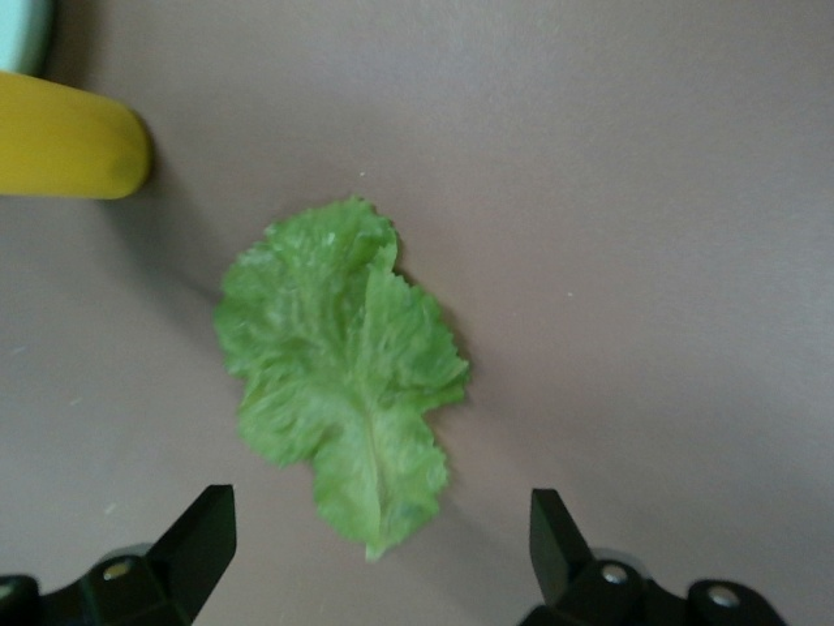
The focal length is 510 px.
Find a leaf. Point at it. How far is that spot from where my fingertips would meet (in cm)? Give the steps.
Where the fingertips would meet: at (387, 499), depth ≈ 16.4 cm
Leaf: at (339, 365), depth ≈ 22.4 cm
Ahead = object depth - fingertip depth = 22.4 - 16.4 = 6.0 cm
Right of the fingertips ≈ -2.5 cm
Down from the fingertips ≈ -3.7 cm
Distance = sqrt(ahead^2 + right^2 + down^2) = sqrt(6.0^2 + (-2.5)^2 + (-3.7)^2) = 7.5 cm
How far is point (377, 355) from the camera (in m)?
0.21
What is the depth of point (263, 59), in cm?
21.8
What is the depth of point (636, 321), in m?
0.20
